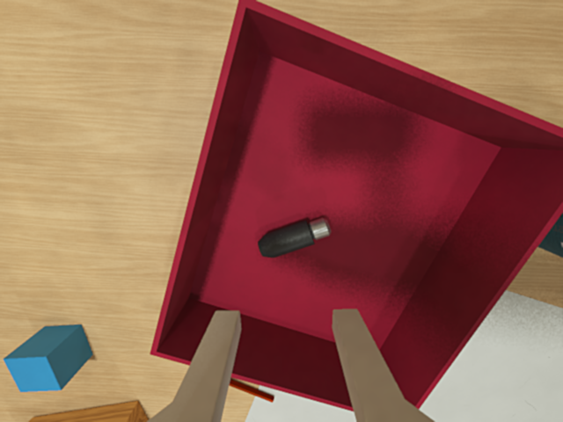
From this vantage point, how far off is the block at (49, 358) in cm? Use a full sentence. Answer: The estimated depth of the block at (49, 358) from the camera is 19.0 centimetres.
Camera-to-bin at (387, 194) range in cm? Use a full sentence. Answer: From where the picture was taken, the bin at (387, 194) is about 17.8 centimetres away.
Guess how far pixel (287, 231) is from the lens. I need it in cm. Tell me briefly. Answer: Pixel (287, 231) has a depth from the camera of 17.2 centimetres.
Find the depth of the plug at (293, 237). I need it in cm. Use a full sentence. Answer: Relative to the camera, the plug at (293, 237) sits at a depth of 16.9 centimetres.
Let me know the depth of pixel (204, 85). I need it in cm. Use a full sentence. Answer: The distance between the camera and pixel (204, 85) comes out to 16.2 centimetres.
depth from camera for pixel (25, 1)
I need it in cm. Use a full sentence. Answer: The distance between the camera and pixel (25, 1) comes out to 15.0 centimetres.
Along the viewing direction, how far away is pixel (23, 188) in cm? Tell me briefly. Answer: The camera is separated from pixel (23, 188) by 18.5 centimetres.
